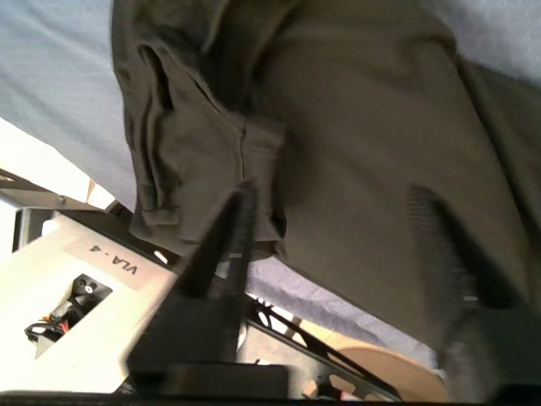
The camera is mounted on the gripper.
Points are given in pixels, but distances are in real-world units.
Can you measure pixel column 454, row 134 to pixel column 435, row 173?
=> 2.0 cm
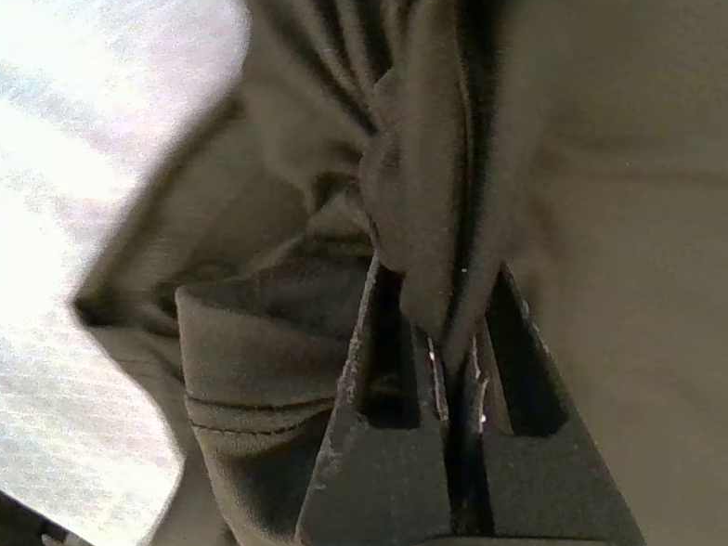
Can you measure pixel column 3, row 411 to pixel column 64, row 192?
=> 8.6 cm
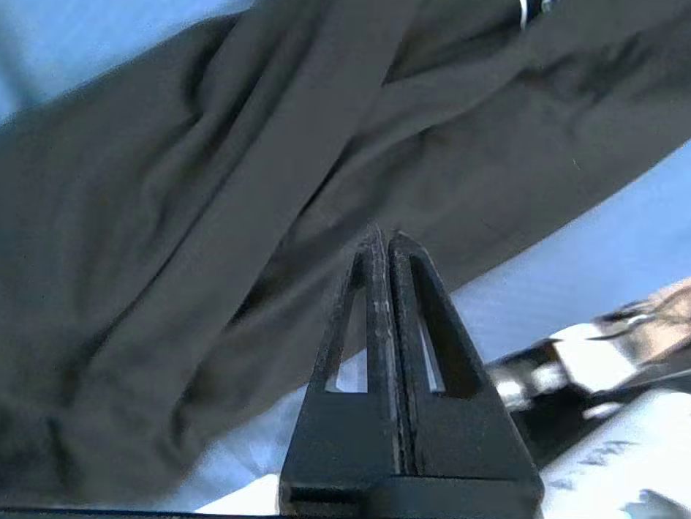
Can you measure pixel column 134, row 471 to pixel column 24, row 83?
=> 18.7 cm
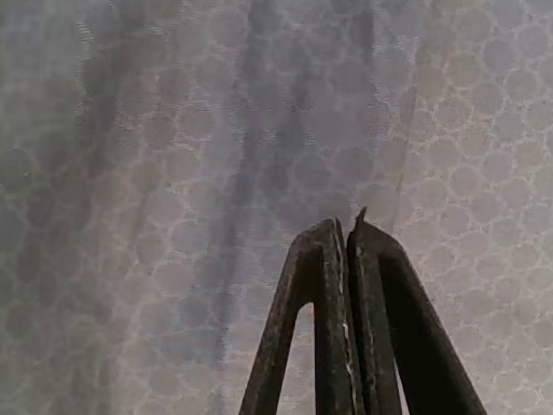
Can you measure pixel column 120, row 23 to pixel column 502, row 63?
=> 8.0 cm
